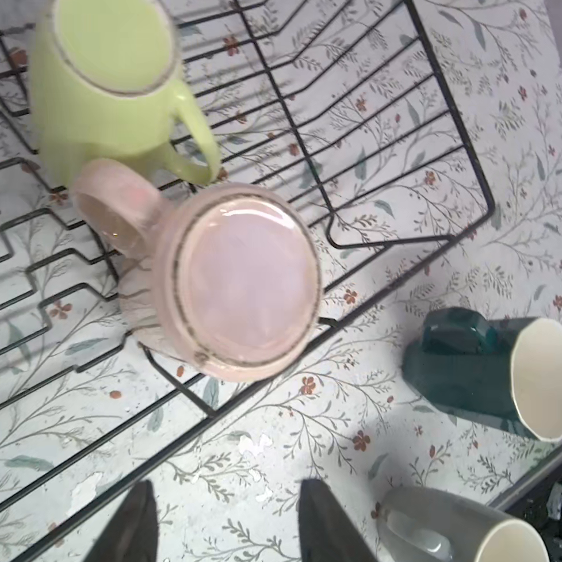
Going left to right through the image, is the yellow-green mug located at [110, 94] the first of the yellow-green mug located at [110, 94] and the pink mug located at [221, 286] you would count? Answer in JSON.

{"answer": "yes"}

Is this statement false or true: the pink mug located at [221, 286] is not to the left of the yellow-green mug located at [110, 94]? Answer in JSON.

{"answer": "true"}

